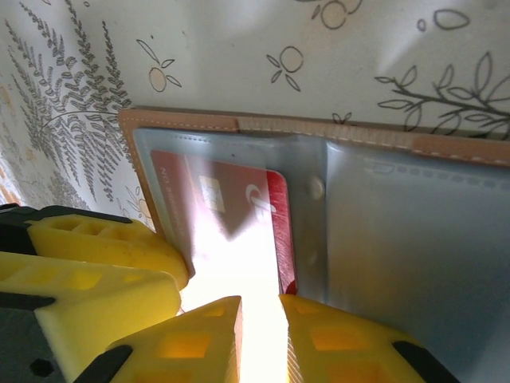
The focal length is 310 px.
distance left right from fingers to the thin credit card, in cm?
1.0 cm left or so.

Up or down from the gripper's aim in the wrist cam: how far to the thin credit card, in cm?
Go 2.5 cm up.

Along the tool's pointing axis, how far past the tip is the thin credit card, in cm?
About 1.7 cm.

